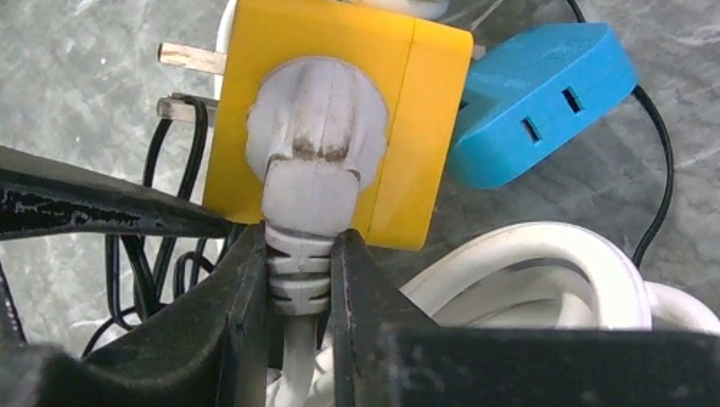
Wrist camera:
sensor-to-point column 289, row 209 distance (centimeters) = 13
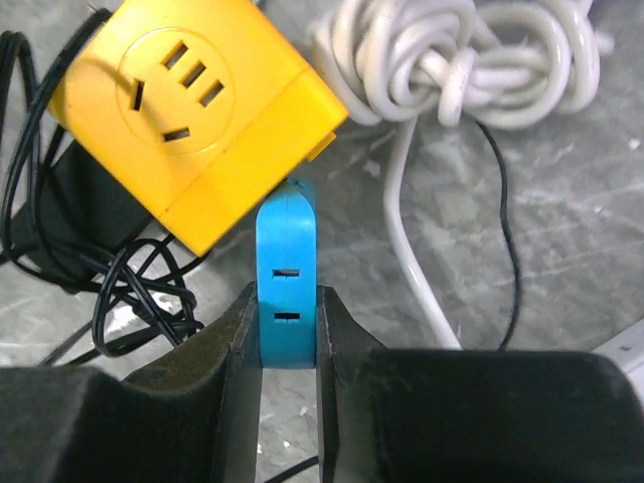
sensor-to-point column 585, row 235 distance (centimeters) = 20
